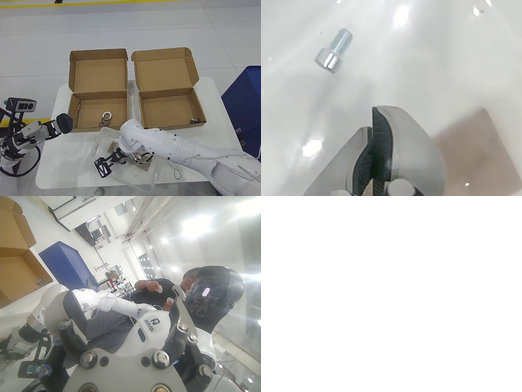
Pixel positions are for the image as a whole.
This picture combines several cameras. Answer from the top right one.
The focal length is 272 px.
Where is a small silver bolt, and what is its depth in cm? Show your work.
Position in the image: (333, 50)
Opposite edges: (323, 68), (348, 30)
Apparent size = sqrt((348 - 323)**2 + (68 - 30)**2) = 45 px
Real size ~ 2.3 cm
Distance = focal length * real size / apparent size = 272 * 2.3 / 45 = 13.9 cm
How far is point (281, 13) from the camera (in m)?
0.136
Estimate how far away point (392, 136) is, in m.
0.098
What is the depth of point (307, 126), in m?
0.151
